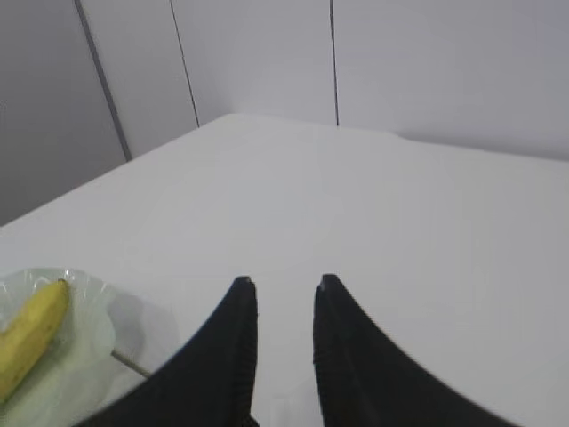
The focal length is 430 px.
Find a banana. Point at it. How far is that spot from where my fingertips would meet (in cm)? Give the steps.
Where the fingertips would meet: at (282, 288), depth ≈ 12.1 cm
Banana: at (31, 338), depth ≈ 41.5 cm
Ahead = object depth − fingertip depth = 41.5 − 12.1 = 29.4 cm
Right of the fingertips ≈ -24.0 cm
Down from the fingertips ≈ 10.9 cm
Straight-line distance = √(ahead² + right² + down²) = √(29.4² + (-24.0)² + 10.9²) = 39.5 cm
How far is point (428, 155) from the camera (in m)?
0.743
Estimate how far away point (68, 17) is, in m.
1.258
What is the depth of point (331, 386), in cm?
9.2
